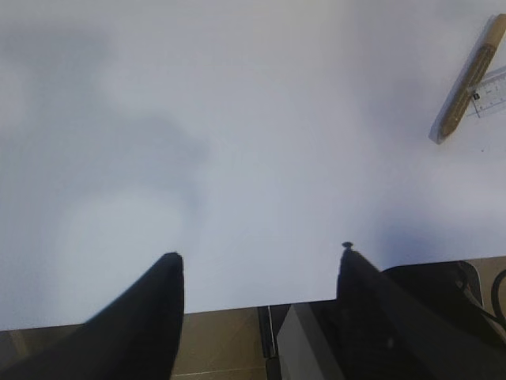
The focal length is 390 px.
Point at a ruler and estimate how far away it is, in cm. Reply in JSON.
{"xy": [487, 94], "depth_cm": 35.9}
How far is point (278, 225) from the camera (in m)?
0.355
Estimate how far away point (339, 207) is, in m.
0.356
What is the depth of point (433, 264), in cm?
36.4
